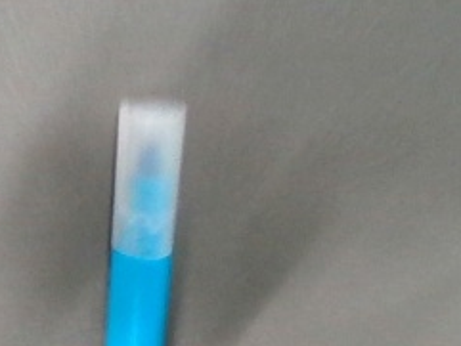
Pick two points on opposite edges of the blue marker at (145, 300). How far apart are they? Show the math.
Real size ≈ 1.4 cm
Opposite edges: (109, 298), (166, 302)
Size in the image = √((166 − 109)² + (302 − 298)²) = 57 px
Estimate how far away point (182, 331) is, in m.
0.20
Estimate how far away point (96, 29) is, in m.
0.17
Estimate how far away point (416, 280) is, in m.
0.21
